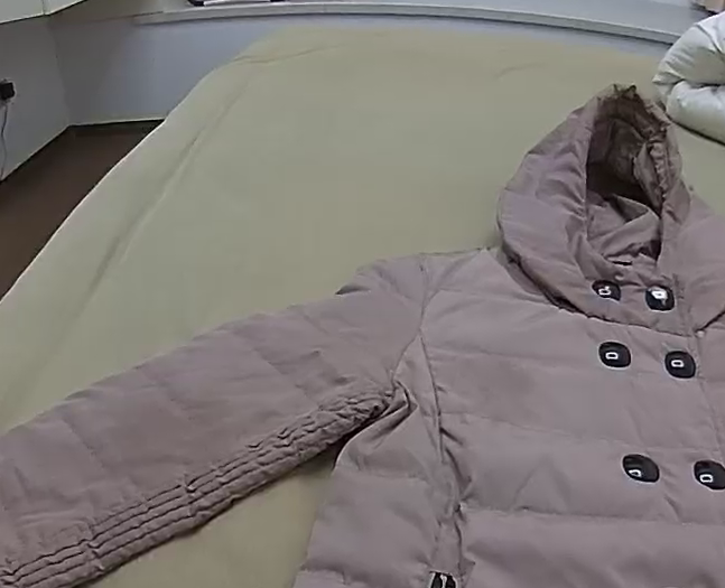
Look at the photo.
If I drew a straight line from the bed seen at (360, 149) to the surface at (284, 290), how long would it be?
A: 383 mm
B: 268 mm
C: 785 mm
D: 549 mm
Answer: A
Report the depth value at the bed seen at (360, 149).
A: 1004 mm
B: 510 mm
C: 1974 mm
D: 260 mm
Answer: A
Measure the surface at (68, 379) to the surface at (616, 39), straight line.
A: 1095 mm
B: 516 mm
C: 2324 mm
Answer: C
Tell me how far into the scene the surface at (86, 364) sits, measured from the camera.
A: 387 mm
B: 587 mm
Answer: B
